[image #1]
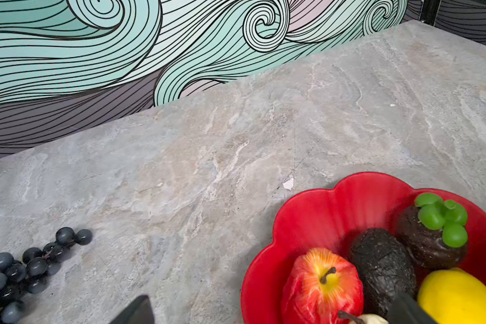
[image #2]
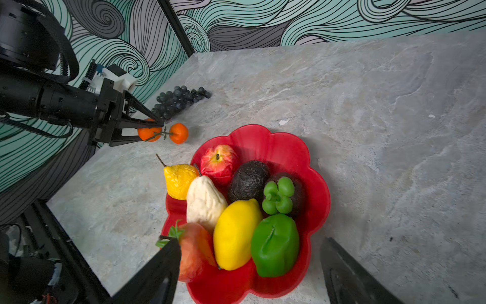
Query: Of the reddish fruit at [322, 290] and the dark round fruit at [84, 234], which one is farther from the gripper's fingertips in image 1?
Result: dark round fruit
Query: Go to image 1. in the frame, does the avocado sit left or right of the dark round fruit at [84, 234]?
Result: right
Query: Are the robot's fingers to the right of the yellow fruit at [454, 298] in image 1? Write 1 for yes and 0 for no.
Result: 0
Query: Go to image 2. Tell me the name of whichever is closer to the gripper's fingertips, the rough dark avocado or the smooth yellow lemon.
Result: smooth yellow lemon
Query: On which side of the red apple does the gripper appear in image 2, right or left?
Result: right
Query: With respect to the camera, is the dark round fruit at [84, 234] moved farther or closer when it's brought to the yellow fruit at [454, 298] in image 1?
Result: closer
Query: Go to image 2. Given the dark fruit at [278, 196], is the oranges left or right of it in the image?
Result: left
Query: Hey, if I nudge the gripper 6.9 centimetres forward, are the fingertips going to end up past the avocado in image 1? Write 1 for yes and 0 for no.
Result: 0
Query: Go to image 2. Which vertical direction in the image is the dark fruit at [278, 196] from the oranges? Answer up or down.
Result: down
